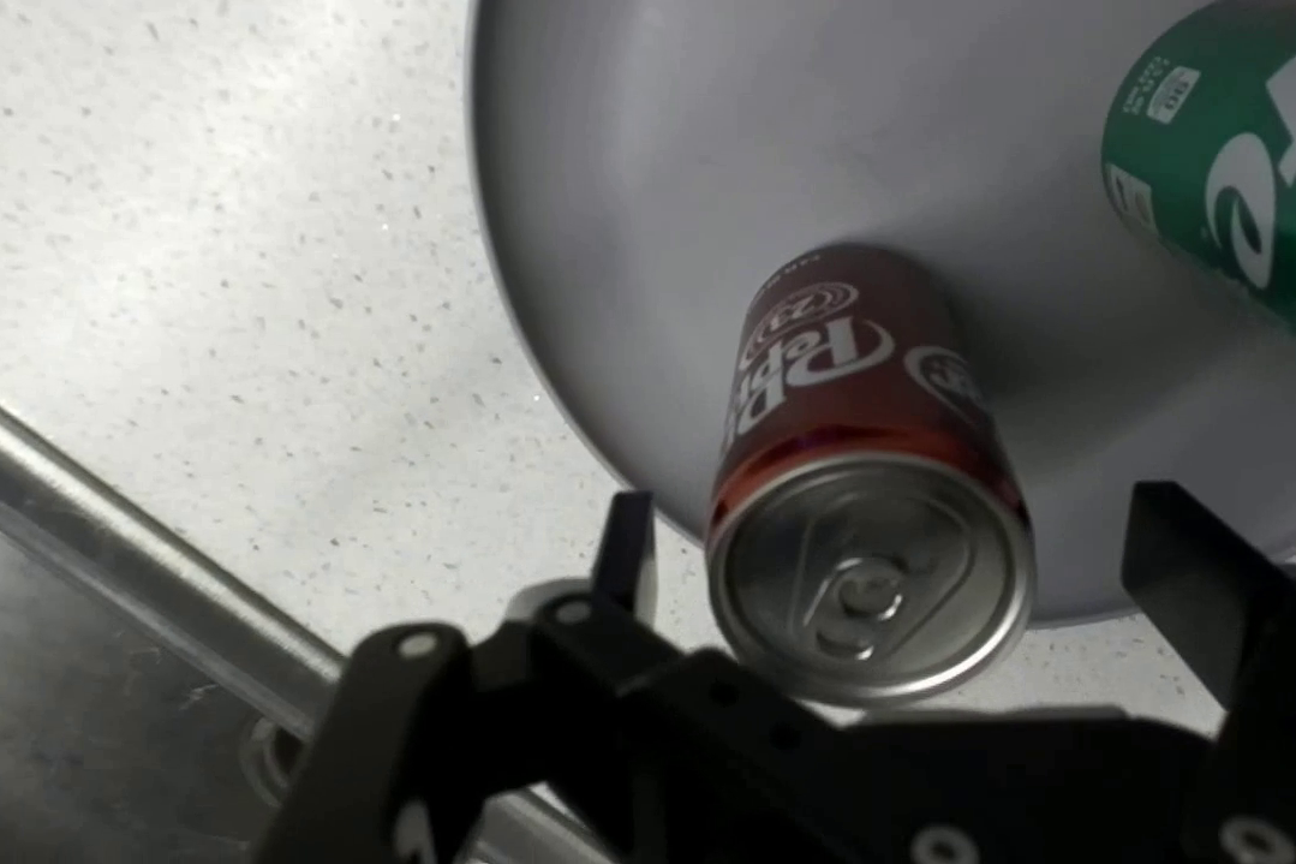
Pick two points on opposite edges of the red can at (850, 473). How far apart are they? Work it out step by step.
Physical size ≈ 4.8 cm
Edge pixels: (712, 486), (1009, 460)
Apparent size = √((1009 - 712)² + (486 - 460)²) = 298 px
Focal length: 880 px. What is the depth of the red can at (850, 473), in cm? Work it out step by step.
Distance from the camera = focal length · physical size / apparent size = 880 · 4.8 / 298 = 14.2 cm
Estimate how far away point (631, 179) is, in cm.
21.9
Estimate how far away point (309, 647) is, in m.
0.303
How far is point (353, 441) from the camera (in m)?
0.265
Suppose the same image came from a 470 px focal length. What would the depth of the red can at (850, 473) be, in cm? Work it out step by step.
Distance from the camera = focal length · physical size / apparent size = 470 · 4.8 / 298 = 7.6 cm
